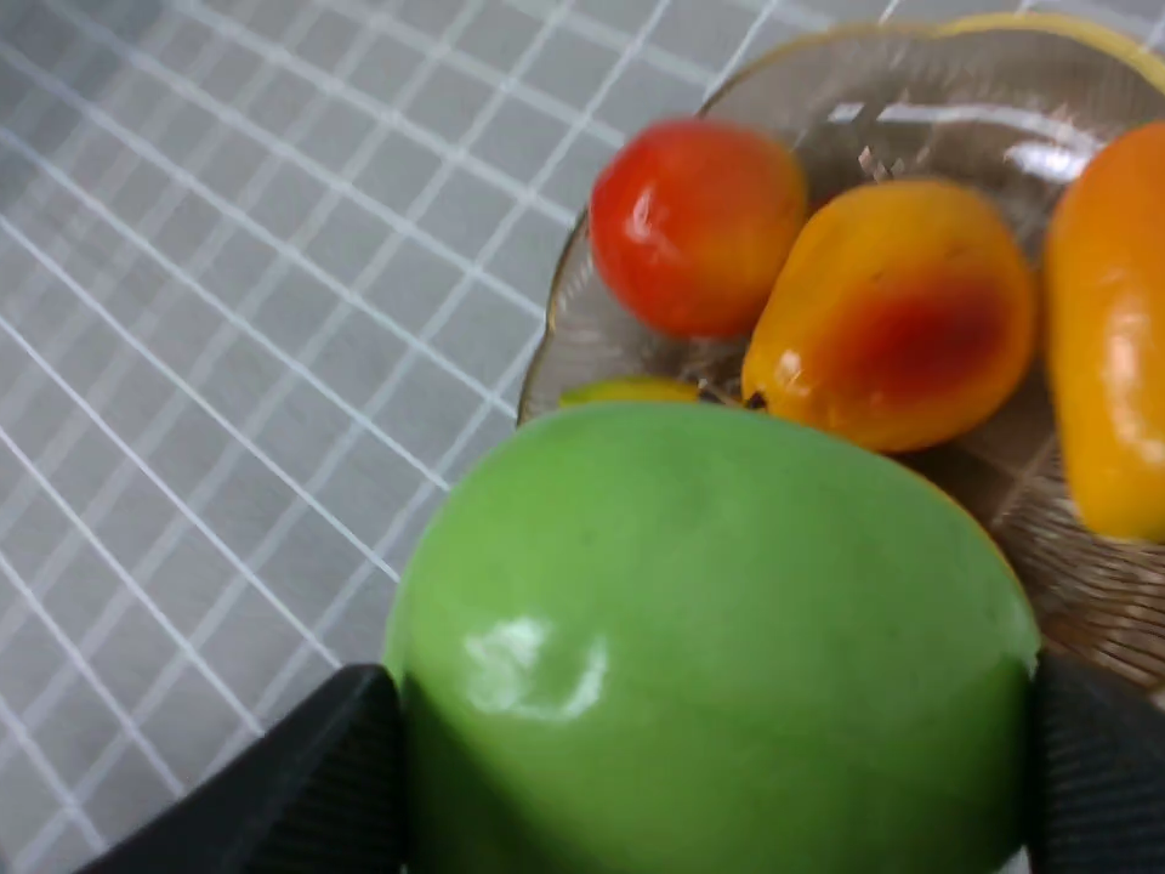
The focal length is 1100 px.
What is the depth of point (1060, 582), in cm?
31.7
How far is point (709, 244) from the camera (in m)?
0.340
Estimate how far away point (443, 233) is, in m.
0.438
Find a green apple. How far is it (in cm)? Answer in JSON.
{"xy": [712, 633], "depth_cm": 9.1}
